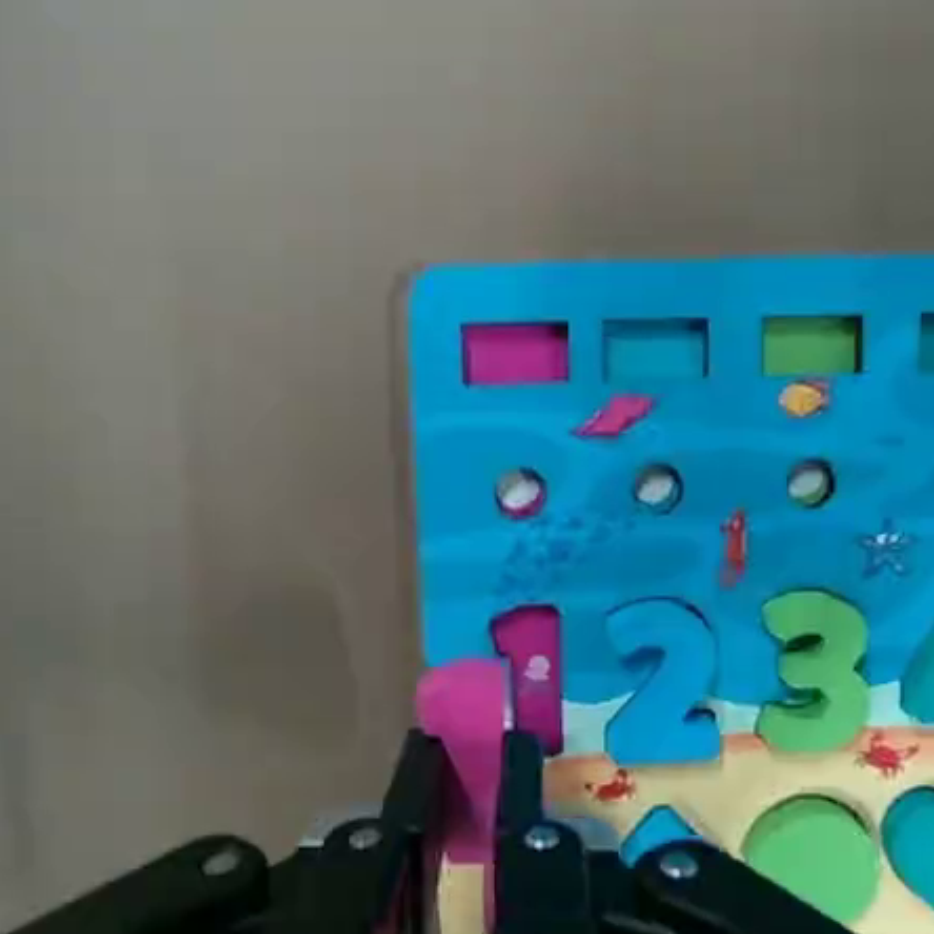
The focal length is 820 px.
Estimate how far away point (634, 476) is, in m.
0.208
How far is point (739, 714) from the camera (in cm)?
21.6
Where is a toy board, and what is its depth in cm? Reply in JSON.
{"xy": [808, 541], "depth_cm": 21.2}
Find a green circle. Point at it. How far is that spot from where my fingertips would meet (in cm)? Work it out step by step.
Where the fingertips would meet: pixel (477, 774), depth: about 15.6 cm
Green circle: pixel (808, 844), depth: about 21.5 cm
Ahead = object depth - fingertip depth = 21.5 - 15.6 = 5.9 cm
Right of the fingertips: about 8.5 cm
Down from the fingertips: about 3.8 cm
Total distance = sqrt(ahead^2 + right^2 + down^2) = sqrt(5.9^2 + 8.5^2 + 3.8^2) = 11.0 cm
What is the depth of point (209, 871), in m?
0.101
